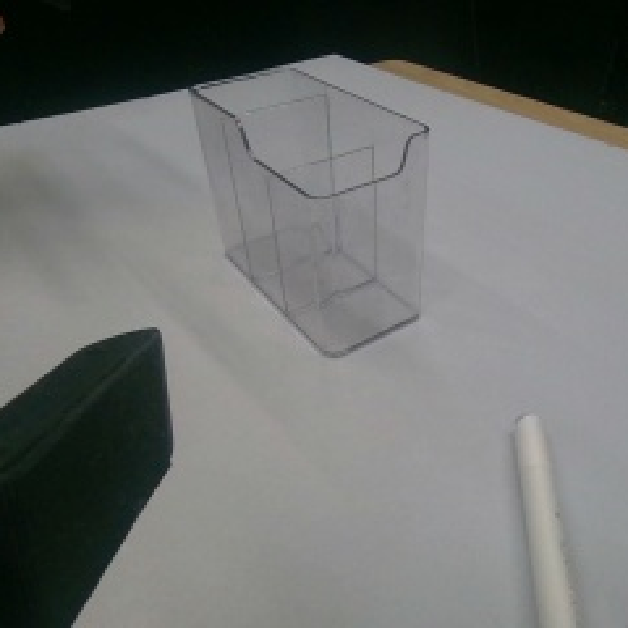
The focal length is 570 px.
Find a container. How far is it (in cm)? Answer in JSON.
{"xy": [354, 150], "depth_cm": 27.9}
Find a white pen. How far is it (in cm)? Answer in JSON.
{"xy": [532, 438], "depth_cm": 22.0}
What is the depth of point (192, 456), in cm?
23.4
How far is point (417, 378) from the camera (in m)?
0.27
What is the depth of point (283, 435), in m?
0.24
